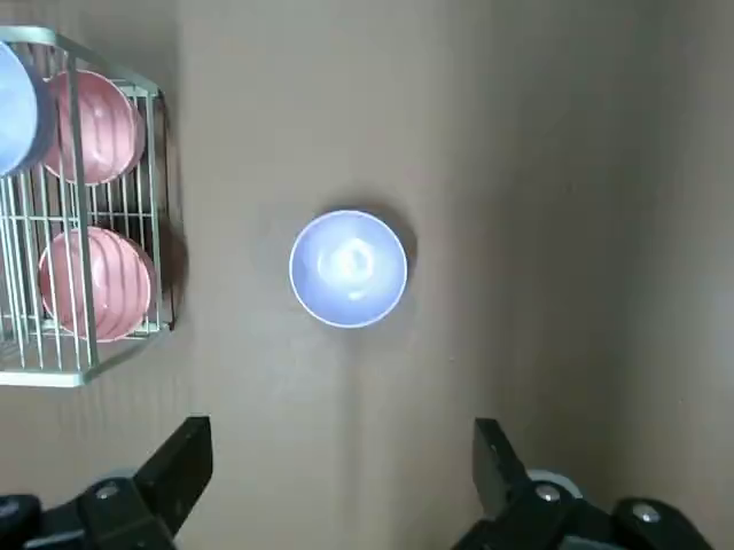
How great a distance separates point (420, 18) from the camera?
1.698 ft

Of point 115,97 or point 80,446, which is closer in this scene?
point 115,97

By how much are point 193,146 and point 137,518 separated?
1.789 feet

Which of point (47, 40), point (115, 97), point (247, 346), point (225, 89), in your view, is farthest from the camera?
point (247, 346)

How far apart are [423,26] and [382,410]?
48.0cm

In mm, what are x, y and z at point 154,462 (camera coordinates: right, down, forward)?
(-54, 45, 110)

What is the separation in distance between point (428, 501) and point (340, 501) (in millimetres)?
122

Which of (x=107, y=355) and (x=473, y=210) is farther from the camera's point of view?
(x=107, y=355)

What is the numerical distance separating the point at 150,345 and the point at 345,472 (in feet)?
1.04

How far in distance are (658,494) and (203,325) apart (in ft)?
2.13

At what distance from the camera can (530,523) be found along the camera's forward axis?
3.31 inches

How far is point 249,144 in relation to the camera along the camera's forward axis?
549 mm

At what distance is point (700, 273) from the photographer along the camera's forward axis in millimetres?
545

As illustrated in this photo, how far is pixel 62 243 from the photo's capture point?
19.99 inches

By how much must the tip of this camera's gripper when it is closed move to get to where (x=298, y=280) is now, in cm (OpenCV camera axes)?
(-7.5, -5.2, 37.0)

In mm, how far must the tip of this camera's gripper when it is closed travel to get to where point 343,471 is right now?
501

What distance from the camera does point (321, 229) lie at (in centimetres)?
52.9

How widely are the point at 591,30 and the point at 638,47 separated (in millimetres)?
58

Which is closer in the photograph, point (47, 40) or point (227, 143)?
point (47, 40)

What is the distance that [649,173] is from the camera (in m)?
0.53

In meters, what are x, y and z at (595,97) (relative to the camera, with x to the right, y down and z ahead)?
(0.267, -0.217, 0.520)

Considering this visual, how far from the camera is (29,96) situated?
0.35 metres

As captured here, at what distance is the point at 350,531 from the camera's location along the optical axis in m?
0.62

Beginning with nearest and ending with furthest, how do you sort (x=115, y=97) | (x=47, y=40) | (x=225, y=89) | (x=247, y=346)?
(x=47, y=40) → (x=115, y=97) → (x=225, y=89) → (x=247, y=346)

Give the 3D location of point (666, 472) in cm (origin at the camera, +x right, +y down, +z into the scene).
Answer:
(39.6, 25.5, 58.6)

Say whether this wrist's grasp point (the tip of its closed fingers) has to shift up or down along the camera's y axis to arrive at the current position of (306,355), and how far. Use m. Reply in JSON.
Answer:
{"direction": "down", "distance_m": 0.047}

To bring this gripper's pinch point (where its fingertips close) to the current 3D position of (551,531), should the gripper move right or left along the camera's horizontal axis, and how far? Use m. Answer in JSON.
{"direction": "right", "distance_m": 0.042}
